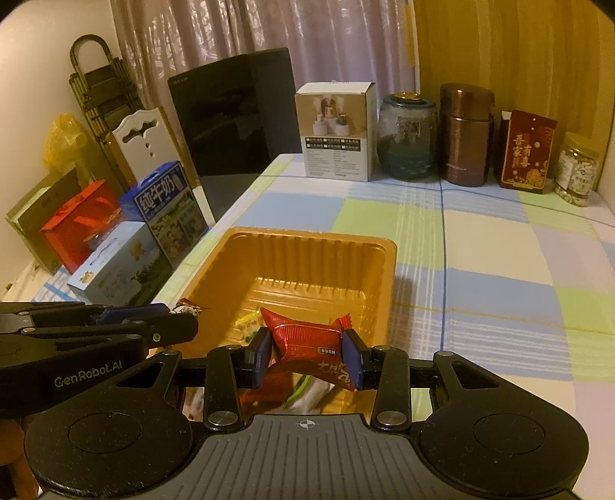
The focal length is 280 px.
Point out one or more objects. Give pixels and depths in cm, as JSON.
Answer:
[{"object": "shiny red snack packet", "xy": [308, 339], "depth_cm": 13.7}, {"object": "checked tablecloth", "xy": [481, 239], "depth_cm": 38.3}]

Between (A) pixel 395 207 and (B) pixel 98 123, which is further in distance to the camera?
(B) pixel 98 123

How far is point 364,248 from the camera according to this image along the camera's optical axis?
0.32 meters

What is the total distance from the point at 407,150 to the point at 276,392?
1.536ft

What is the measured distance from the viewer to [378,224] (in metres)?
0.45

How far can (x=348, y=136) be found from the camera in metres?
0.49

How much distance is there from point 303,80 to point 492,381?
156.6cm

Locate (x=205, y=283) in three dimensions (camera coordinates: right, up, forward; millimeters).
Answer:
(-113, -20, 313)

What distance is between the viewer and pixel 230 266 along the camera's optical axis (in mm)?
354

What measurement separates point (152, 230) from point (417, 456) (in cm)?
86.7

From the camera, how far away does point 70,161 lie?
115.9 centimetres

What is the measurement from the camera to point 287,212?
1.639ft

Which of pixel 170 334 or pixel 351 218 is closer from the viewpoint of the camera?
pixel 170 334

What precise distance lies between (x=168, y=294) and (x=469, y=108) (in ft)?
1.96

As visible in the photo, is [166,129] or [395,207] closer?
[395,207]

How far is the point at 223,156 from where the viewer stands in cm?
85.4

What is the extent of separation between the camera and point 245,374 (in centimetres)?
9.2

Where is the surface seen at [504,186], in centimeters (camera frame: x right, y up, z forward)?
(40.9, 16.1, 46.9)
